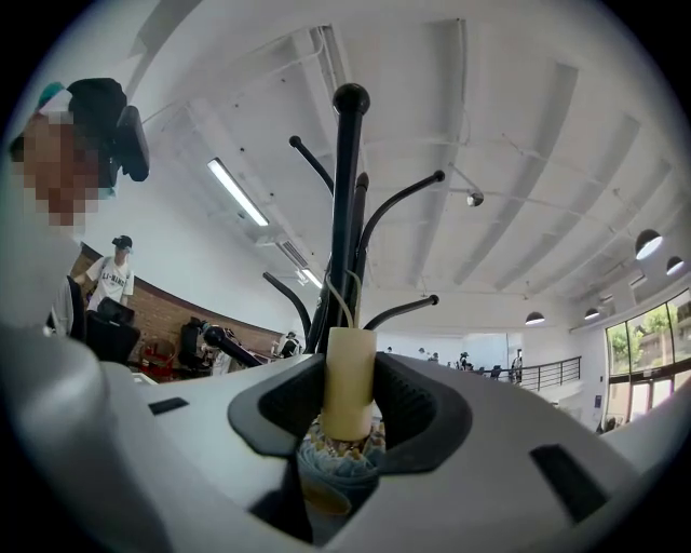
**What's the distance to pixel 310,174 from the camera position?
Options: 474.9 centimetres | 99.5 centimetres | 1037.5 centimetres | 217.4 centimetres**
217.4 centimetres

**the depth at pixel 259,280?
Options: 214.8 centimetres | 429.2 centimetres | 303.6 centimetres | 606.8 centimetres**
429.2 centimetres

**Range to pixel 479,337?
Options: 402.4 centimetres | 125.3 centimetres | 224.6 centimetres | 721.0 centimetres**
402.4 centimetres

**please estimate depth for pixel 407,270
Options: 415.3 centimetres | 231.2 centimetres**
415.3 centimetres

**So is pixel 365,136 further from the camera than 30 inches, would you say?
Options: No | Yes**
Yes

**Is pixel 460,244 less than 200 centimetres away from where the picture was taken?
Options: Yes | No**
No

